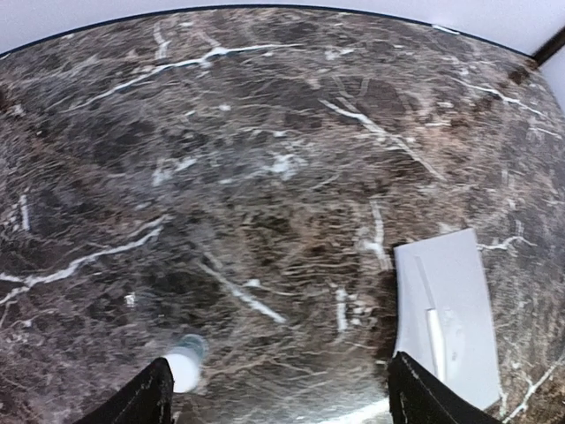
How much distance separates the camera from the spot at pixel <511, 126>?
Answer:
About 37.6 centimeters
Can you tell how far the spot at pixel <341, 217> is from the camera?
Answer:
About 28.0 centimeters
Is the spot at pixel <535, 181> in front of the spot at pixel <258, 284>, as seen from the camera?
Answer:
Nope
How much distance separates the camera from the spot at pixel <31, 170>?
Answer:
About 24.0 centimeters
